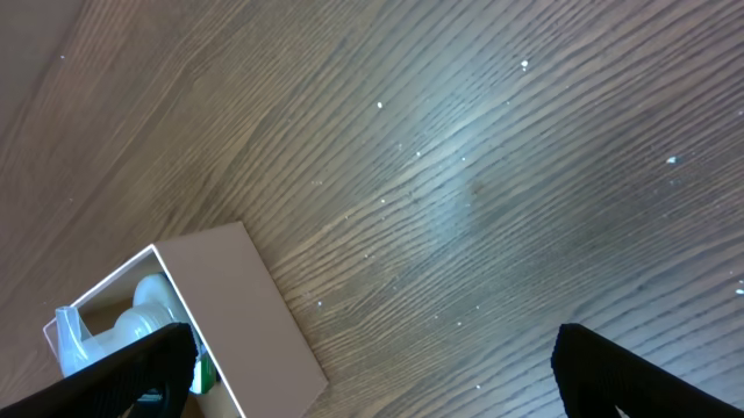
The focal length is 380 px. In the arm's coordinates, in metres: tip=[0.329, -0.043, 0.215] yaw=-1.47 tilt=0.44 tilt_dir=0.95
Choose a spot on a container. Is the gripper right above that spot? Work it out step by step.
Container: at (233, 308)
Where the gripper would land: (464, 214)
Gap right in the picture ≈ -0.183 m
Gap up in the picture ≈ -0.084 m
Picture right, in the arm's axes = (cos(yaw), sin(yaw)) = (cos(-1.47), sin(-1.47)) = (0.101, -0.995)
Picture up, in the arm's axes = (-sin(yaw), cos(yaw)) = (0.995, 0.101)
Move = gap right · picture right + gap up · picture up = -0.183 · (0.101, -0.995) + (-0.084) · (0.995, 0.101) = (-0.102, 0.174) m
Target = tip + move = (0.329, -0.043) + (-0.102, 0.174) = (0.227, 0.131) m
Length of the move = √((-0.102)² + 0.174²) = 0.202 m
Lined up (within 0.02 m)? 0.202 ≥ 0.02, so no
